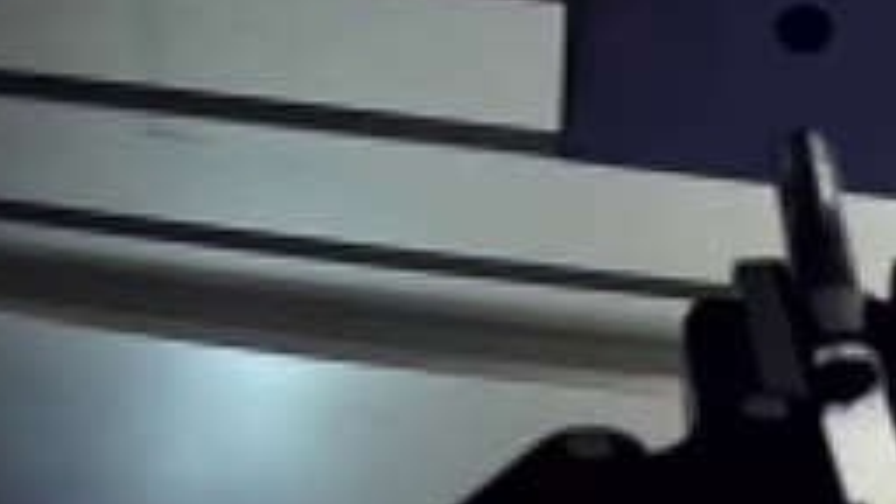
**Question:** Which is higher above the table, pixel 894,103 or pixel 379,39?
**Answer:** Pixel 894,103 is higher.

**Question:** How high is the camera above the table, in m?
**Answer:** The camera is at 0.248 m.

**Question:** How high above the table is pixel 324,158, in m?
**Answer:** It's 0.000 m up.

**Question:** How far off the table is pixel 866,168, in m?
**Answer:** Its height is 0.071 m.

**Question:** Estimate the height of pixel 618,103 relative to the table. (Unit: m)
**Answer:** Its height is 0.070 m.

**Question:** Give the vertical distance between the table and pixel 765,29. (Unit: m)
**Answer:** Its height is 0.070 m.

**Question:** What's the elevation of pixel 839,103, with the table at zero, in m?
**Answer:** It's 0.070 m up.

